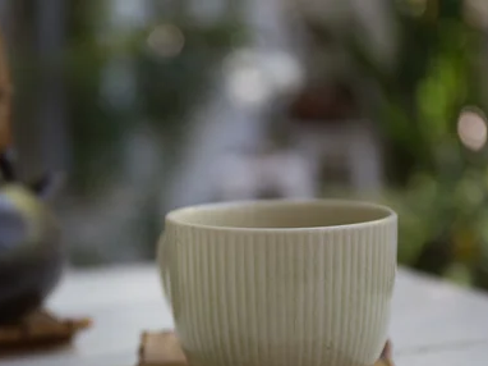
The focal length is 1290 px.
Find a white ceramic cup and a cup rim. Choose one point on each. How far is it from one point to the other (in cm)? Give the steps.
White ceramic cup: at (280, 294), depth: about 52.7 cm
Cup rim: at (282, 201), depth: about 60.1 cm
Difference across the image: about 4.2 cm
Depth difference = 60.1 - 52.7 = 7.4 cm
Distance = sqrt(difference across the image^2 + depth difference^2) = sqrt(4.2^2 + 7.4^2) = 8.5 cm
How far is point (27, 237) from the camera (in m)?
0.668
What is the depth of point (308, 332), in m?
0.530
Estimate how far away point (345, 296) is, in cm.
52.9
